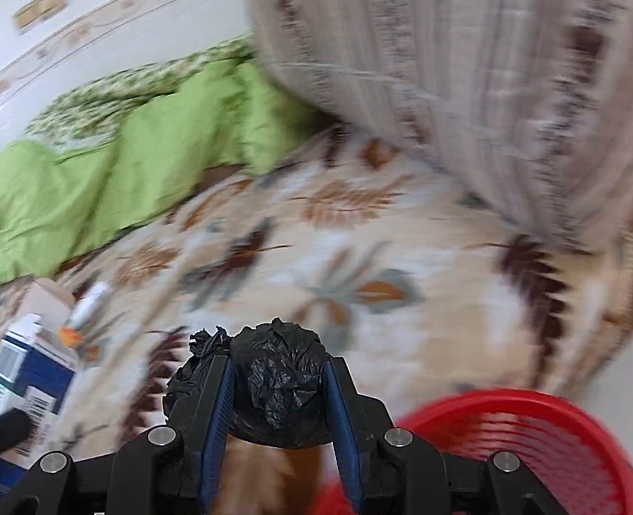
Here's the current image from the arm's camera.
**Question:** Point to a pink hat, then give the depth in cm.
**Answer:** I don't see any pink hat in this image.

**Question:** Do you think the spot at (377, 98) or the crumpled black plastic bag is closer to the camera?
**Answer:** Looks like the crumpled black plastic bag.

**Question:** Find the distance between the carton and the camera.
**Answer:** Its depth is about 14.2 cm.

